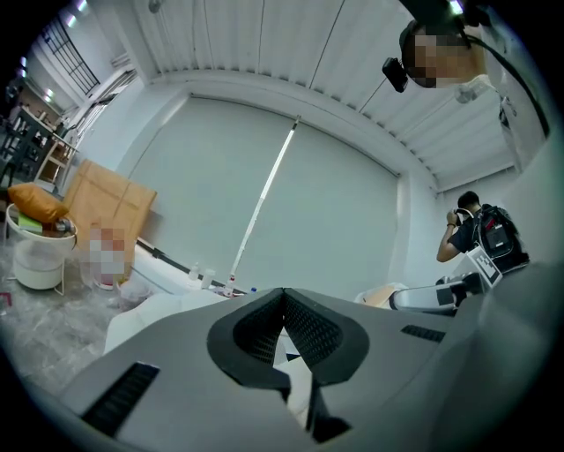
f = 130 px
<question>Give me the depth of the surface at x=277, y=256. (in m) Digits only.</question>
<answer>1.28</answer>
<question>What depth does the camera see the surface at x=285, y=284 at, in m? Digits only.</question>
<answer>1.25</answer>
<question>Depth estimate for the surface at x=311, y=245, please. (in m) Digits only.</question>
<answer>1.35</answer>
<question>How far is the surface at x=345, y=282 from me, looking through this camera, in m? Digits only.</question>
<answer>1.35</answer>
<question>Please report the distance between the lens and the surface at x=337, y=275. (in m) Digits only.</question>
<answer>1.35</answer>
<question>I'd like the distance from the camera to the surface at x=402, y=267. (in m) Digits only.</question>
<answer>1.33</answer>
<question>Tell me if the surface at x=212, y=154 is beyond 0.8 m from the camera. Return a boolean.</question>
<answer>true</answer>
